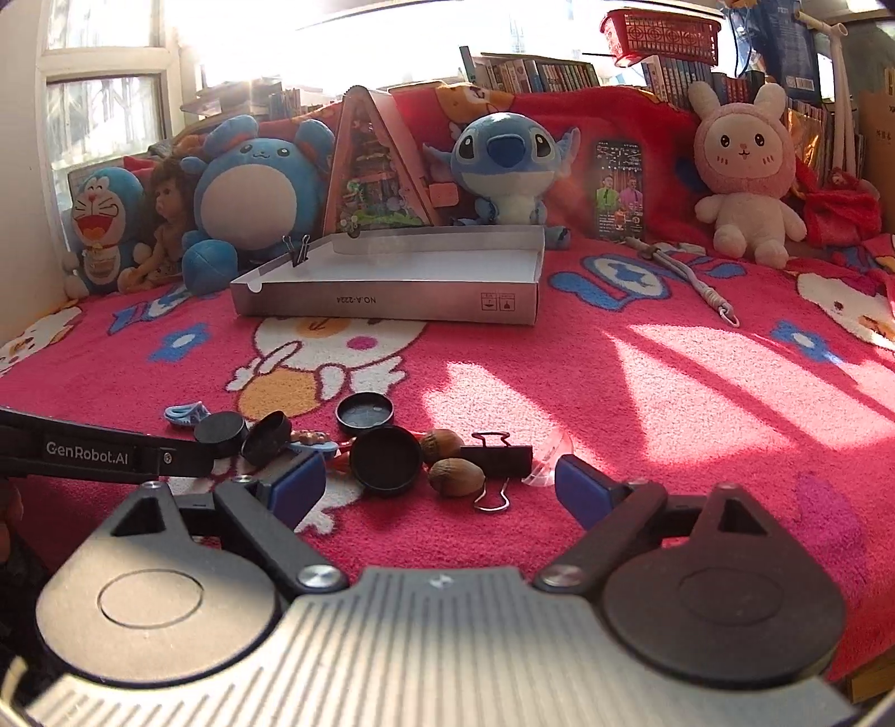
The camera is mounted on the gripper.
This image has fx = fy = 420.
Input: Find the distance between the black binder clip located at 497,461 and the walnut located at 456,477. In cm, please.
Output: 2.1
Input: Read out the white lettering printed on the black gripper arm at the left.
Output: The lettering reads "GenRobot.AI".
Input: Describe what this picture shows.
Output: A gripper reaches toward a cluster of small objects, including black round caps and brown nuts, on a bright pink patterned blanket, with an open shallow box, plush toys and books behind them in a sunlit room.
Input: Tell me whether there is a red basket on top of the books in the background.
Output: Yes, a red basket sits up high by the books near the window.
